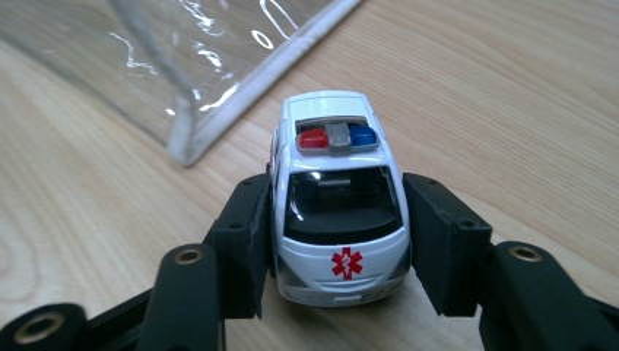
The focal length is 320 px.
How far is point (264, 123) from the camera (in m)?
0.144
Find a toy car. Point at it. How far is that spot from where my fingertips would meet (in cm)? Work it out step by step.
Where the fingertips would meet: pixel (334, 193), depth: about 11.2 cm
Toy car: pixel (340, 208), depth: about 7.9 cm
Forward = object depth - fingertip depth = 7.9 - 11.2 = -3.3 cm
Right of the fingertips: about -0.1 cm
Down from the fingertips: about 0.2 cm
Distance = sqrt(forward^2 + right^2 + down^2) = sqrt((-3.3)^2 + (-0.1)^2 + 0.2^2) = 3.3 cm
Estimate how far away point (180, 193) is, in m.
0.123
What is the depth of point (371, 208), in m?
0.080
